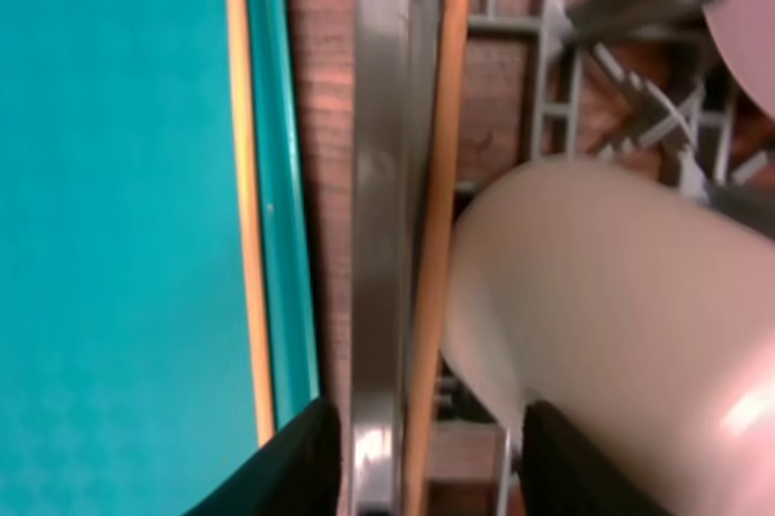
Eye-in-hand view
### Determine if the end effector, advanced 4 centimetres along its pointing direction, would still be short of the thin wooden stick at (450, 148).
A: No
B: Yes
B

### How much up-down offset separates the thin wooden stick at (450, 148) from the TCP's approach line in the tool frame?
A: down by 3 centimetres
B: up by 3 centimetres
B

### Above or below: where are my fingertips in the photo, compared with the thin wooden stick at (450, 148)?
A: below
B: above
A

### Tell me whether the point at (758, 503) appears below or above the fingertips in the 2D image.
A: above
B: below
B

